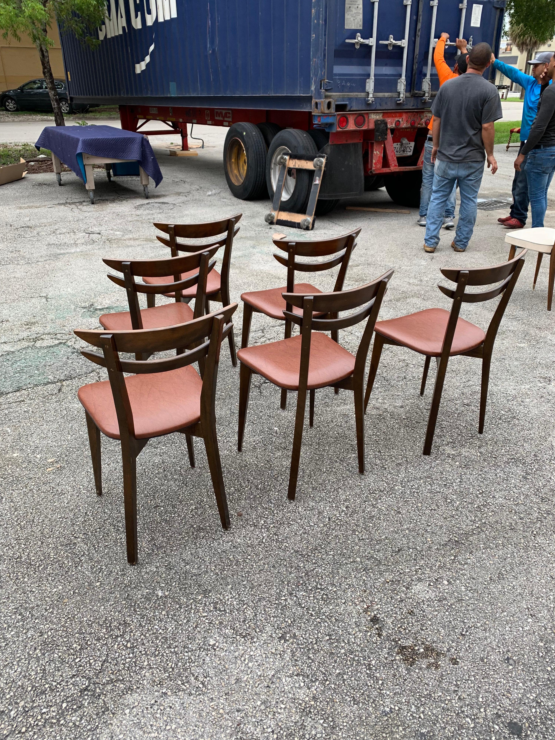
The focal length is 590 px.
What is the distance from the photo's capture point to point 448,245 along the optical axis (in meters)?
6.94

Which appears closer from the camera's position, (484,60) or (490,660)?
(490,660)

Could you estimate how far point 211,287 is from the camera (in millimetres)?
4039

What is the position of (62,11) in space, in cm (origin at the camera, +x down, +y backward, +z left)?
(-750, -1231, 450)

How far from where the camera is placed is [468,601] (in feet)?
7.41

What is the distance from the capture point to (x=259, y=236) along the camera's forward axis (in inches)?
289

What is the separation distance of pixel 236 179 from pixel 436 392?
24.0ft

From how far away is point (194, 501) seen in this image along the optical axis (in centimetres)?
281

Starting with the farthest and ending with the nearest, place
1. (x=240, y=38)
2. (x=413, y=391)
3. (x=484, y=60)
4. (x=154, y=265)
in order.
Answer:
(x=240, y=38), (x=484, y=60), (x=413, y=391), (x=154, y=265)

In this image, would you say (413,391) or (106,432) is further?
(413,391)

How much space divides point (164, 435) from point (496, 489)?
173cm

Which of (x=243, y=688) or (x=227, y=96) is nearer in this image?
(x=243, y=688)

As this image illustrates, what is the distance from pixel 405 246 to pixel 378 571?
17.0 feet

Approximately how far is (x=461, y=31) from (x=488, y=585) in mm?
7494

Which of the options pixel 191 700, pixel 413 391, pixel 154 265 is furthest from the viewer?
pixel 413 391

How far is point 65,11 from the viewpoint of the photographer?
12.2 m

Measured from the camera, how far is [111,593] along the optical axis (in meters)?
2.29

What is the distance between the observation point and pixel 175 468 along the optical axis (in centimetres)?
307

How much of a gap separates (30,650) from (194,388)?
120cm

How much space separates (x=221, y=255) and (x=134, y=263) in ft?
12.6

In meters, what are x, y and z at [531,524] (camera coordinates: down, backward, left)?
(0.70, -2.67, -1.15)

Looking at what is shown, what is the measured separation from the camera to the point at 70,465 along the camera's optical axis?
3081 millimetres

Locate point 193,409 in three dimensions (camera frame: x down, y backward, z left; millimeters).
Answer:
(169, -2502, 357)
